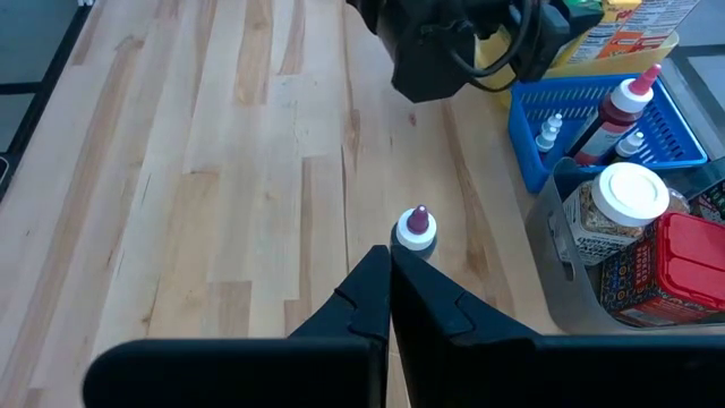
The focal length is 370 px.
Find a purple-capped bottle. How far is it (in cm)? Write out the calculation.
Position in the image: (414, 234)
Endpoints: (399, 221), (436, 238)
Size in the image = sqrt((436 - 399)^2 + (238 - 221)^2) = 41 px
Physical size ≈ 2.8 cm
Distance from the camera = focal length * physical size / size in the image = 370 * 2.8 / 41 = 25.3 cm
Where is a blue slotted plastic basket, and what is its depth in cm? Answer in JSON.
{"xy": [570, 96], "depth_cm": 38.9}
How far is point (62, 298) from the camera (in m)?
0.335
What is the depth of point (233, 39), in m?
0.503
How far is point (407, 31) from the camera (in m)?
0.252
